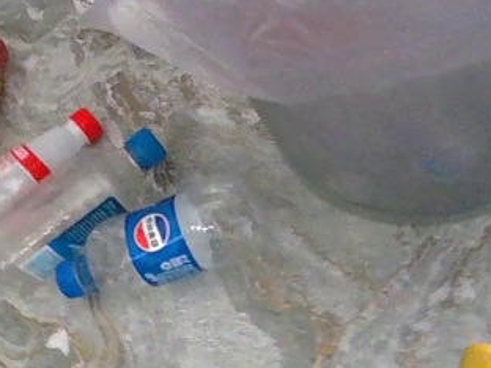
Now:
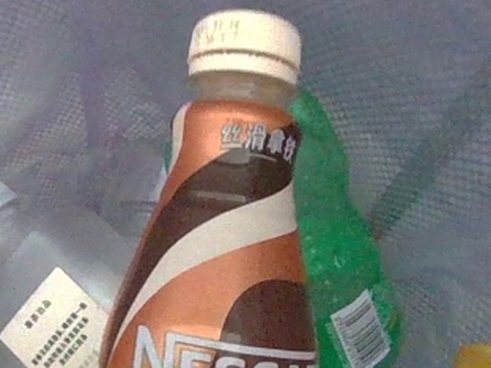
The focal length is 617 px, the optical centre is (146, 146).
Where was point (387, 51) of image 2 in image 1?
out of view
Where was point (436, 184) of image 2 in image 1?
out of view
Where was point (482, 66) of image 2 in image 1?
out of view
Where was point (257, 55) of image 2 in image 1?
out of view
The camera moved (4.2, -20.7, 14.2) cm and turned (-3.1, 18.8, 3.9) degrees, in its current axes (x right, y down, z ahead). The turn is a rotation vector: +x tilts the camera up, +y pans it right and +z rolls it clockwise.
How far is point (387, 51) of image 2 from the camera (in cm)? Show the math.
Same point in image 1: out of view, so can't triangulate
Depth by eye ≈ 16.9 cm
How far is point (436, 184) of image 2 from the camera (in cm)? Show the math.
Same point in image 1: out of view, so can't triangulate
Depth by eye ≈ 17.3 cm
